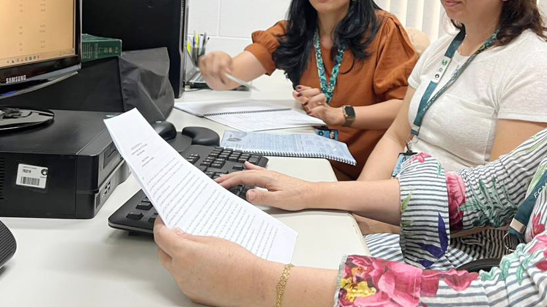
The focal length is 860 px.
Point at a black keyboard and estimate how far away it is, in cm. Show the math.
Pixel: (207, 163)
Opposite edges: (111, 226), (260, 155)
Apparent span = √((260 - 111)² + (226 - 155)²) = 165 px
True span ≈ 27.7 cm
Distance from the camera = focal length · true span / apparent span = 860 · 27.7 / 165 = 144.4 cm
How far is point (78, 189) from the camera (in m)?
1.26
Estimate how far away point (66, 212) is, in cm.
125.8
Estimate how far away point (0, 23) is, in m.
1.37
